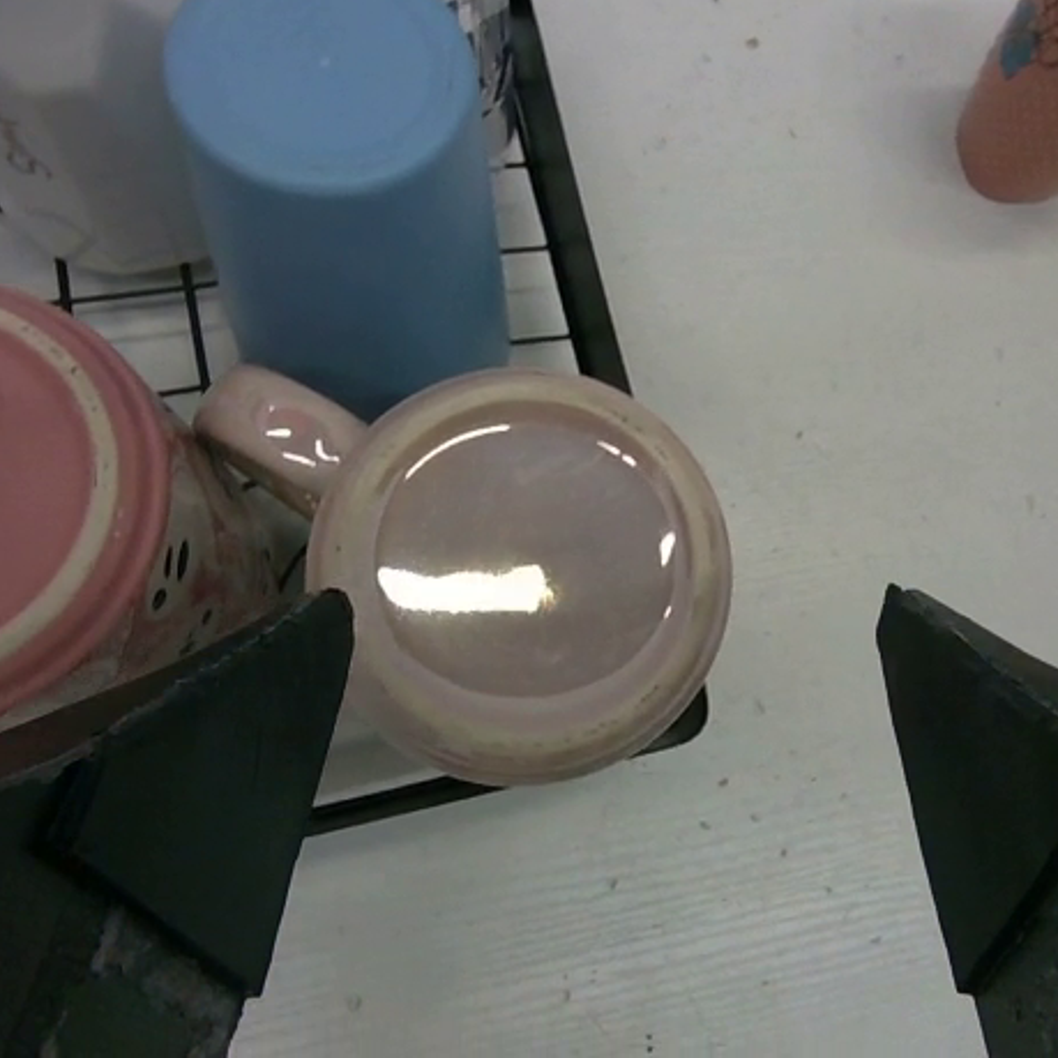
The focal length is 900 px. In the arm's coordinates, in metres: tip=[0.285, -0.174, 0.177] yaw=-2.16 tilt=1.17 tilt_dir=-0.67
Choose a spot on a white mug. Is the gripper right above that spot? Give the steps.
White mug: pixel (44, 114)
Where the gripper would land: (592, 676)
Offset right in the image ≈ -0.133 m
Offset up in the image ≈ 0.138 m
Image right, in the arm's axes = (cos(yaw), sin(yaw)) = (cos(-2.16), sin(-2.16)) = (-0.556, -0.831)
Image up, in the arm's axes = (-sin(yaw), cos(yaw)) = (0.831, -0.556)
Move = offset right * image right + offset up * image up = -0.133 * (-0.556, -0.831) + 0.138 * (0.831, -0.556) = (0.189, 0.034) m
Goal = tip + move = (0.285, -0.174) + (0.189, 0.034) = (0.474, -0.140) m
Distance to move = sqrt(0.189^2 + 0.034^2) = 0.192 m
Lined up (within 0.02 m)? 0.192 >= 0.02, so no
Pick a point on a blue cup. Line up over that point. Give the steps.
Blue cup: pixel (333, 160)
Where the gripper would land: (592, 676)
Offset right in the image ≈ -0.054 m
Offset up in the image ≈ 0.093 m
Image right, in the arm's axes = (cos(yaw), sin(yaw)) = (cos(-2.16), sin(-2.16)) = (-0.556, -0.831)
Image up, in the arm's axes = (-sin(yaw), cos(yaw)) = (0.831, -0.556)
Move = offset right * image right + offset up * image up = -0.054 * (-0.556, -0.831) + 0.093 * (0.831, -0.556) = (0.107, -0.007) m
Goal = tip + move = (0.285, -0.174) + (0.107, -0.007) = (0.392, -0.181) m
Distance to move = sqrt(0.107^2 + (-0.007)^2) = 0.107 m
Already lined up (within 0.02 m)? 0.107 >= 0.02, so no
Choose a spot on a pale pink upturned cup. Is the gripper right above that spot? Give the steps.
Pale pink upturned cup: pixel (524, 570)
Where the gripper would land: (592, 676)
Offset right in the image ≈ -0.013 m
Offset up in the image ≈ 0.019 m
Image right, in the arm's axes = (cos(yaw), sin(yaw)) = (cos(-2.16), sin(-2.16)) = (-0.556, -0.831)
Image up, in the arm's axes = (-sin(yaw), cos(yaw)) = (0.831, -0.556)
Move = offset right * image right + offset up * image up = -0.013 * (-0.556, -0.831) + 0.019 * (0.831, -0.556) = (0.023, 0.000) m
Goal = tip + move = (0.285, -0.174) + (0.023, 0.000) = (0.308, -0.174) m
Distance to move = sqrt(0.023^2 + 0.000^2) = 0.023 m
Lined up (within 0.02 m)? 0.023 >= 0.02, so no
